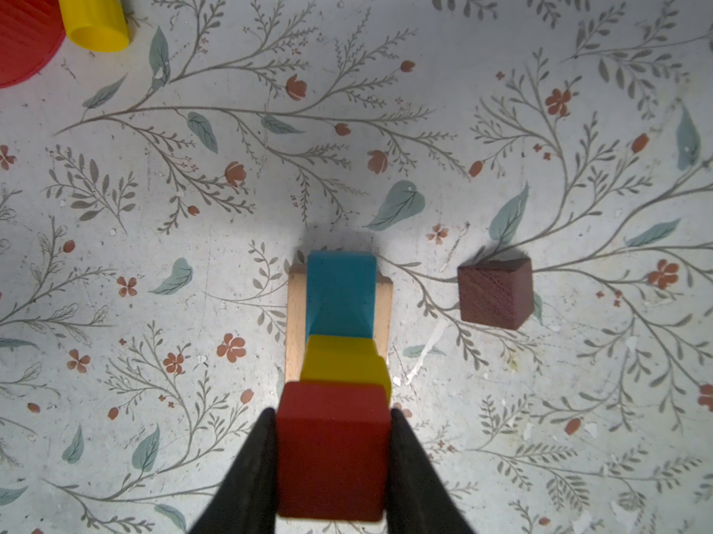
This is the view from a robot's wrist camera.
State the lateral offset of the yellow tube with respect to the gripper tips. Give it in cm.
10.8 cm left
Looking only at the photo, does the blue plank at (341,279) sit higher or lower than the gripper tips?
higher
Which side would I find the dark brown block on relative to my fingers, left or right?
right
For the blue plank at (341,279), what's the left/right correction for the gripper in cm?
0.5 cm right
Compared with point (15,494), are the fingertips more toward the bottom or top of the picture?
top
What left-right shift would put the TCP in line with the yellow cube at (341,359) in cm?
0.4 cm right
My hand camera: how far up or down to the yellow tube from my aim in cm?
10.5 cm up
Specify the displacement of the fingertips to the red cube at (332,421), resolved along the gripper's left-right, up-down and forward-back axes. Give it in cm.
0.1 cm right / 1.5 cm up / 0.9 cm back
